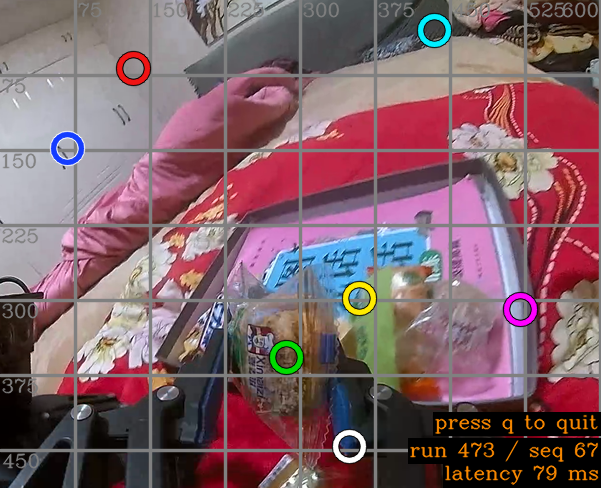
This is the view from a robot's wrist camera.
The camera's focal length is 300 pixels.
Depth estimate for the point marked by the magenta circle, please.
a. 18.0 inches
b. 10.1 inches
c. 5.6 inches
c.
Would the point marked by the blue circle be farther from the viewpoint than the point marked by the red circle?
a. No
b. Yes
a.
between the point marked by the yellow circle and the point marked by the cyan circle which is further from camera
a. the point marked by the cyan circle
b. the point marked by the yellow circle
a.
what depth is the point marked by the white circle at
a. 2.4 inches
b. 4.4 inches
a.
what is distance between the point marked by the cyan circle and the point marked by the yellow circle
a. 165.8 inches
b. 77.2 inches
b.
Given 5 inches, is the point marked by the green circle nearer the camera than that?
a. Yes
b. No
a.
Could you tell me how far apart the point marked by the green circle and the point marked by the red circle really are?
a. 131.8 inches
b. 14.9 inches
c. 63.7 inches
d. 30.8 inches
a.
